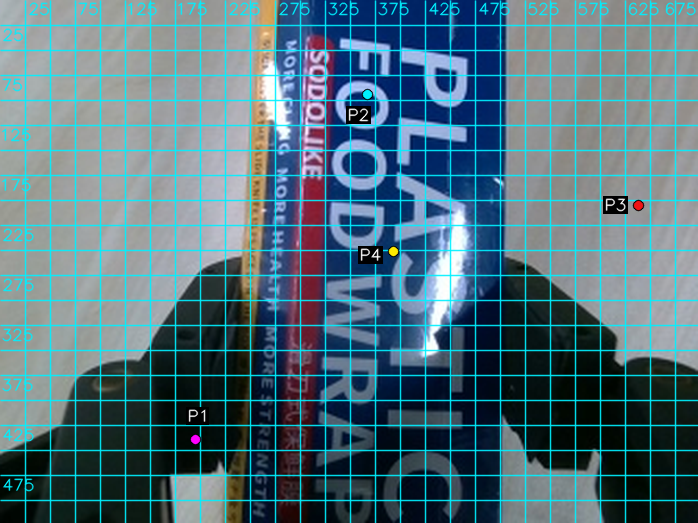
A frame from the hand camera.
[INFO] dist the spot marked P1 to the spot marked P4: 4.4 centimetres
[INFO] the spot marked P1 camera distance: 7.0 centimetres
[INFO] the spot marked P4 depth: 8.4 centimetres
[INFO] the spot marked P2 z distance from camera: 8.6 centimetres
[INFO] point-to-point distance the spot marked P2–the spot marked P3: 12.4 centimetres
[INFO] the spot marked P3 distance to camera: 16.7 centimetres
